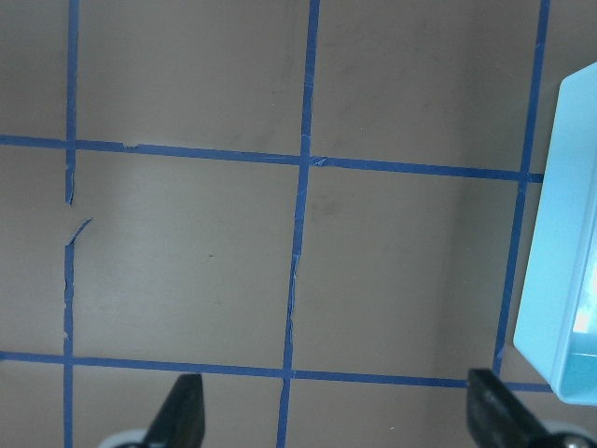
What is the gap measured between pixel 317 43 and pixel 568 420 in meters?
0.515

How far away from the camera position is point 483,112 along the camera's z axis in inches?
18.00

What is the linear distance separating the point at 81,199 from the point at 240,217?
170mm

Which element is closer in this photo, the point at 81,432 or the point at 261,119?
the point at 261,119

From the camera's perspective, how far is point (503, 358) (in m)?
0.495

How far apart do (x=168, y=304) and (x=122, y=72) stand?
25.0 centimetres

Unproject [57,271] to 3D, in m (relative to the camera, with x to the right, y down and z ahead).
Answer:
(-0.265, 0.051, 0.472)

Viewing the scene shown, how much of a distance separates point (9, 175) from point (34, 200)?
36mm

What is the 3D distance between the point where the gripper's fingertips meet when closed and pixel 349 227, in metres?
0.318

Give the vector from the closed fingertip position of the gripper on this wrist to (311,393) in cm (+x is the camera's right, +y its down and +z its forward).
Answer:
(0.0, 13.6, 33.6)

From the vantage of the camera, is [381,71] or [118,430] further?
[118,430]

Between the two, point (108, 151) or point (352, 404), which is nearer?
point (108, 151)

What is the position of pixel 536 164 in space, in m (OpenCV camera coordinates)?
(0.254, -0.064, 0.465)

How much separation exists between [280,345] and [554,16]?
0.455 meters

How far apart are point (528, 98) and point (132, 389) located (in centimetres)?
53.8

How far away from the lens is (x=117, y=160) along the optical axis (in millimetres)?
458

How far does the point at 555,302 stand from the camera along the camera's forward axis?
1.354 feet

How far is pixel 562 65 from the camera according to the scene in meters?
0.452

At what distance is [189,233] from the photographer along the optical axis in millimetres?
469

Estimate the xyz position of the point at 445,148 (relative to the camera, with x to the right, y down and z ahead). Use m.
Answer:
(0.154, -0.080, 0.462)

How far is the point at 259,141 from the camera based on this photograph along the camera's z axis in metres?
0.457

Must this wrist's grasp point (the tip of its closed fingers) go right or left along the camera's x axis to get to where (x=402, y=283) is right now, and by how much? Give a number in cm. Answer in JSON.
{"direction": "right", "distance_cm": 10.1}

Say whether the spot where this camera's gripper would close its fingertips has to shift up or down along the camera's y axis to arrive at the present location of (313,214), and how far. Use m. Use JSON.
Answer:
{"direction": "up", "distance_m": 0.068}

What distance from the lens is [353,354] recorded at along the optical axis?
0.491 metres

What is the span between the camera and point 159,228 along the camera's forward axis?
0.468m
